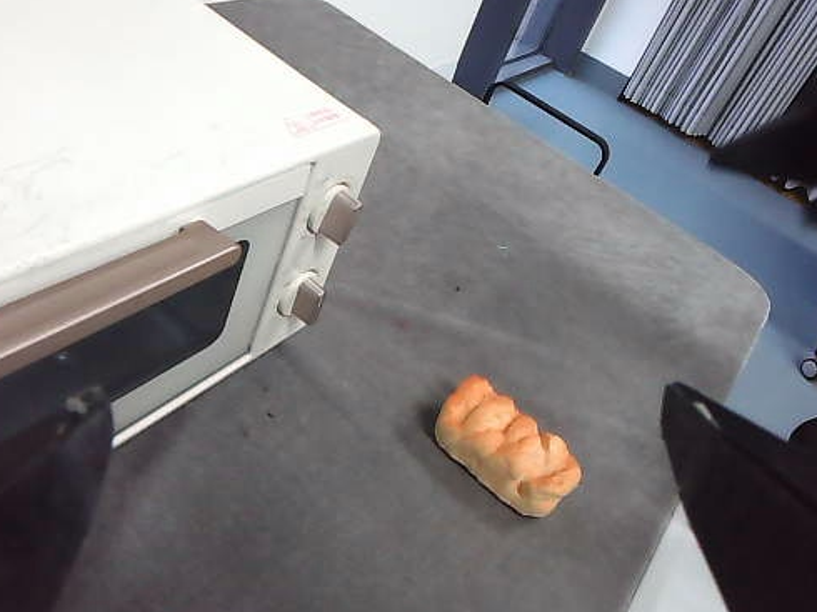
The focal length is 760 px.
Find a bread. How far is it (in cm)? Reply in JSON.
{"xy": [519, 461], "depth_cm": 51.8}
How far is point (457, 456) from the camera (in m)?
0.546
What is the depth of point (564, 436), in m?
0.615
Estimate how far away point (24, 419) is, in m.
0.384
